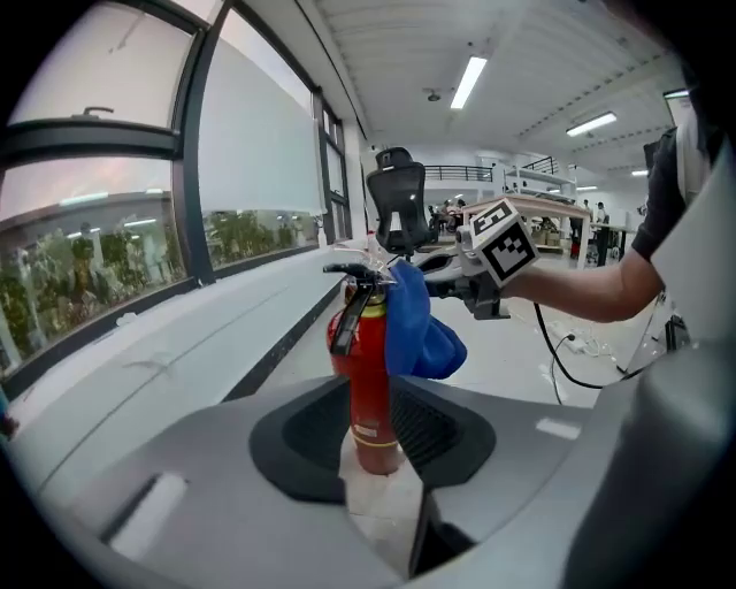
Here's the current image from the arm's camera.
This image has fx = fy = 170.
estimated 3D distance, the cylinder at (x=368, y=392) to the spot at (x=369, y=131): 4.79 meters
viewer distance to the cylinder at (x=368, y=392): 0.18 meters
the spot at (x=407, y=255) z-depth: 1.65 meters
